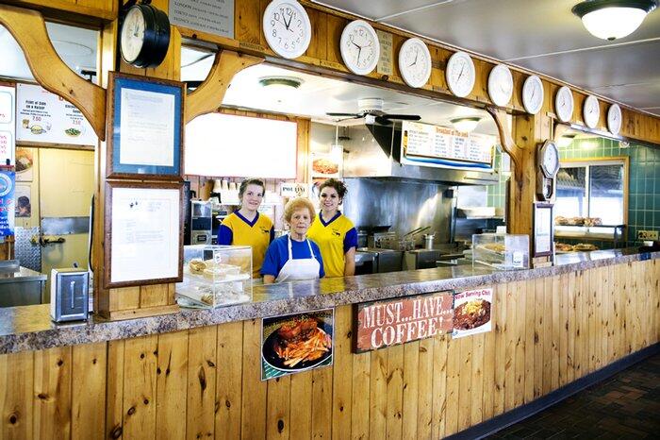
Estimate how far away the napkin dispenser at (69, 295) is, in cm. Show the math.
Edge pixels: (70, 268), (69, 321)
Real size ≈ 21.8 cm
Size in the image = √((70 - 69)² + (321 - 268)²) = 53 px
Focal length ≈ 550 px
Distance from the camera = focal length · real size / size in the image = 550 · 21.8 / 53 = 226.2 cm
